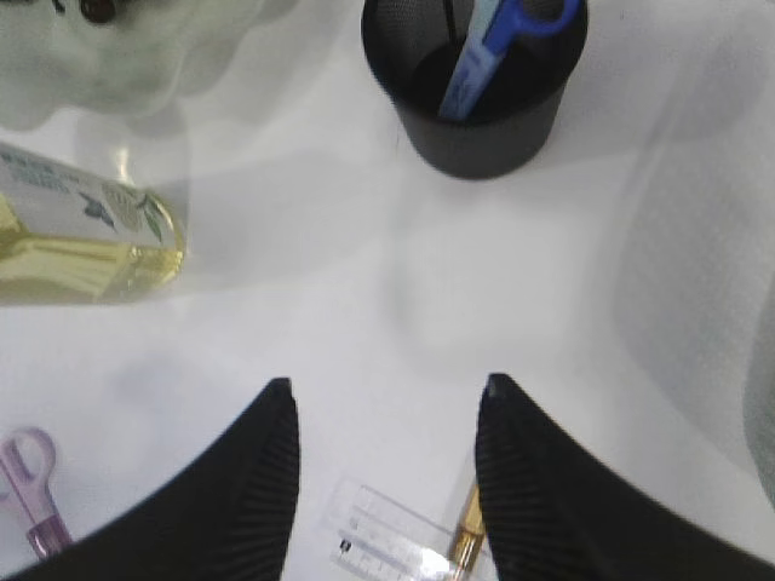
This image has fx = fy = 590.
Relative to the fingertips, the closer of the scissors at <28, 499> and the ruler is the ruler.
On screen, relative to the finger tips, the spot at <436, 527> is lower.
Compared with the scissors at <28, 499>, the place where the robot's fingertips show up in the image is higher.
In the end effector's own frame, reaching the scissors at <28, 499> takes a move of 0.199 m left, 0.186 m down and 0.160 m forward.
